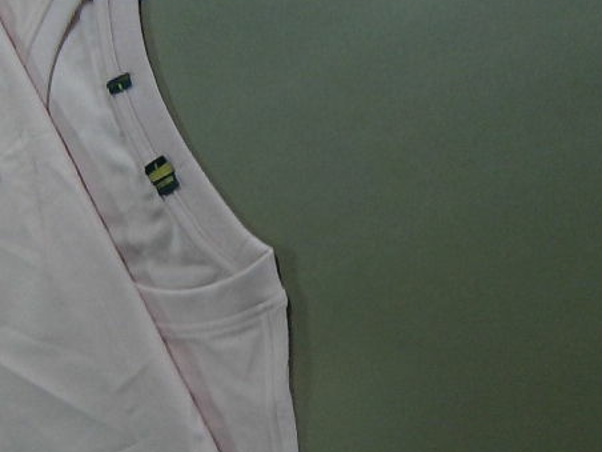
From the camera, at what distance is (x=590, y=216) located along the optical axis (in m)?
0.234

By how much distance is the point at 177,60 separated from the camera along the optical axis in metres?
0.287

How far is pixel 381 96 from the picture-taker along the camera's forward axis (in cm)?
25.8

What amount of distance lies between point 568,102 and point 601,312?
0.270ft

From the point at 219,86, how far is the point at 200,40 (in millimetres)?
24

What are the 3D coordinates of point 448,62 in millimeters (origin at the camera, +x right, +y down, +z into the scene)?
(61, -67, 249)

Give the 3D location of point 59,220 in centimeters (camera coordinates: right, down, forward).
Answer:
(-12.0, -0.3, 31.0)

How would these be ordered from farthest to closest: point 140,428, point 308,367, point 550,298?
point 140,428 → point 308,367 → point 550,298

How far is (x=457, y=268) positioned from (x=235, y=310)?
3.97 inches

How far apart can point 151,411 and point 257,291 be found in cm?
8.0

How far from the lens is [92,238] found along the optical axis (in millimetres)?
304

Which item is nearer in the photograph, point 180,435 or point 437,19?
point 437,19

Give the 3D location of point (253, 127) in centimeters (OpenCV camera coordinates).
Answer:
(-2.1, -4.5, 27.7)

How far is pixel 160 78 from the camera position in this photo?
0.955 feet

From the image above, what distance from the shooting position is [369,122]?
26.0 centimetres

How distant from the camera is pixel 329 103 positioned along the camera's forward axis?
0.265 metres

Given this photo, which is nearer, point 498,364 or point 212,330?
point 498,364

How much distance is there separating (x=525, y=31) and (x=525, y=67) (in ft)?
0.047

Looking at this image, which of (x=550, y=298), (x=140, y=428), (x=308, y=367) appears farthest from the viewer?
(x=140, y=428)

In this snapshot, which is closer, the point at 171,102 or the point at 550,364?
the point at 550,364

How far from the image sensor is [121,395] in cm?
30.3

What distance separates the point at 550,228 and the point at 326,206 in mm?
92

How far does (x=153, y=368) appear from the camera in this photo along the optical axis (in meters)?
0.296
